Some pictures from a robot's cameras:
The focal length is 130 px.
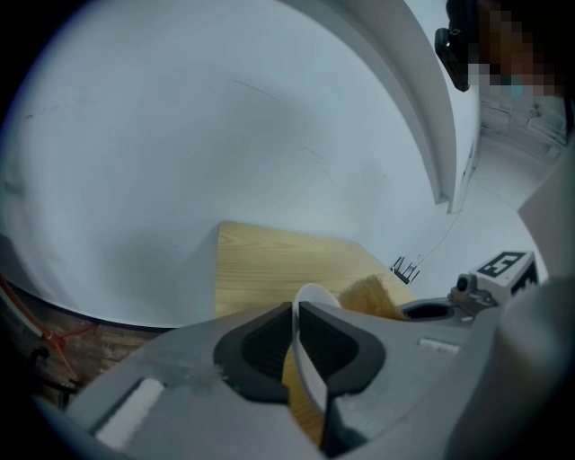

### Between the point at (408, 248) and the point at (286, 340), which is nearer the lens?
point at (286, 340)

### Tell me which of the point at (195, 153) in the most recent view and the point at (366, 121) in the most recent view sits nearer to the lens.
point at (195, 153) in the most recent view

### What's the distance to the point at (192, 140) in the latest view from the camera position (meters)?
0.199

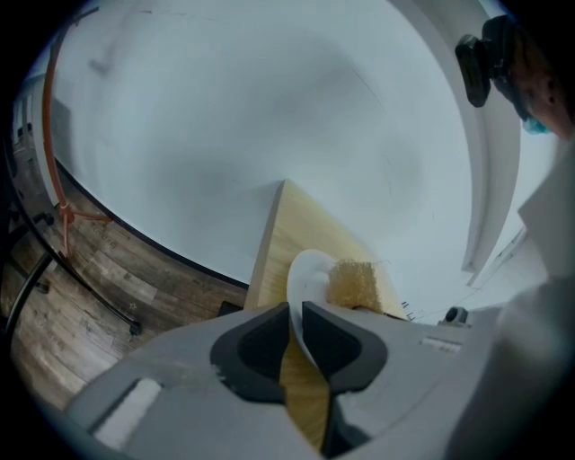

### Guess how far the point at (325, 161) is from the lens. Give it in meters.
0.315

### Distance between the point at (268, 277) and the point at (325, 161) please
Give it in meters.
0.314

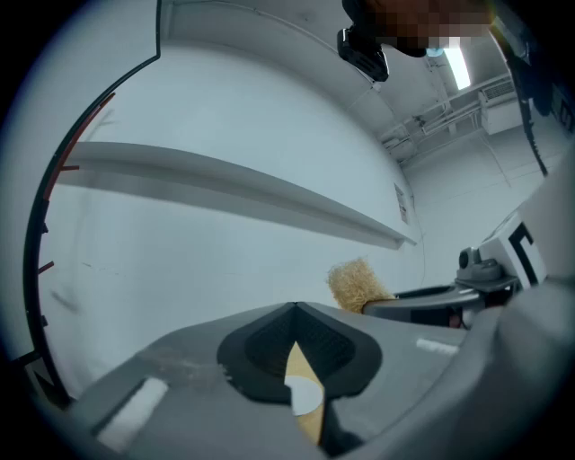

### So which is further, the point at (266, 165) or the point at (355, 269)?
point at (266, 165)

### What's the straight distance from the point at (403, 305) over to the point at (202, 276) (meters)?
0.607

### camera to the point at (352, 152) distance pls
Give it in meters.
0.977

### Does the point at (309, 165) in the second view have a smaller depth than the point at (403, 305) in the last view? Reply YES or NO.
NO.

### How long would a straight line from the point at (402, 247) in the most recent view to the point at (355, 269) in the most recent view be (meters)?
2.007

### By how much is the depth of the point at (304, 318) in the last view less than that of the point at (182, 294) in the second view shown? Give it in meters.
0.614

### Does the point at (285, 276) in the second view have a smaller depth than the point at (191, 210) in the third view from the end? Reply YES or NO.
YES.

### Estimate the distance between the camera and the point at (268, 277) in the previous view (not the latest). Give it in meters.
0.126

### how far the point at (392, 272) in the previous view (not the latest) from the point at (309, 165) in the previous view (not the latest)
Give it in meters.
0.744

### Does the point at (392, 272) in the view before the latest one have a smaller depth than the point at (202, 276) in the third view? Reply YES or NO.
NO.

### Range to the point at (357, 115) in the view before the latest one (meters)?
0.237

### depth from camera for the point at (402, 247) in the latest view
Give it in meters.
1.518

